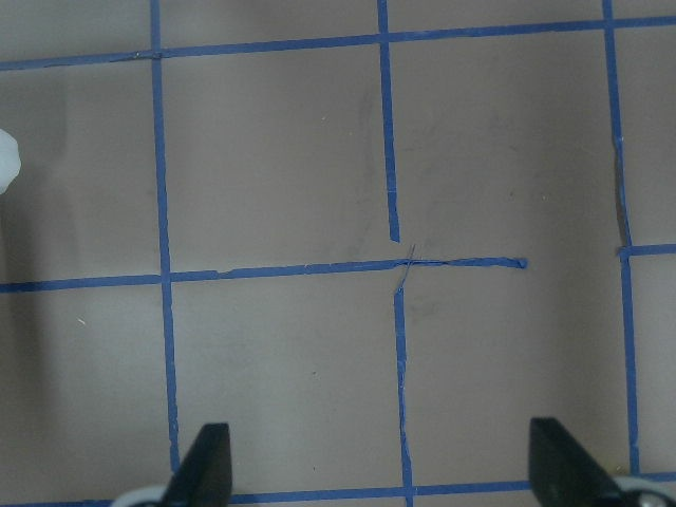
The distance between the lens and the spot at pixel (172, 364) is 52.1 centimetres.
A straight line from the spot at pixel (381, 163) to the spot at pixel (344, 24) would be 15.1 centimetres long.
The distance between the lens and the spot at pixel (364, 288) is 51.7 centimetres.
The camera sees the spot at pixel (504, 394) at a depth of 51.5 centimetres.
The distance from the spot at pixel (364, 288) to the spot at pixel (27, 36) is 45.0 centimetres.
